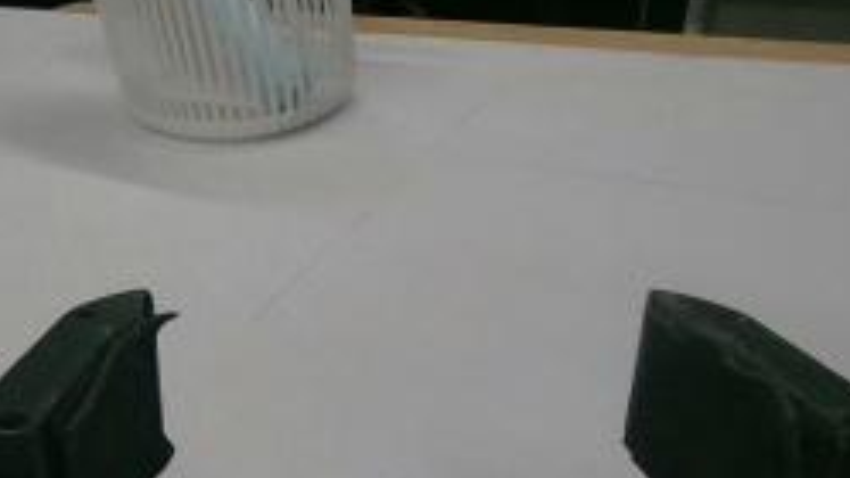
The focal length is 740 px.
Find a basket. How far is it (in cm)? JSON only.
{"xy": [223, 1], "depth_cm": 31.2}
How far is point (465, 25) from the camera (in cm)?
51.2
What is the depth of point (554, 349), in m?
0.217
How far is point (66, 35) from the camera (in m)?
0.555
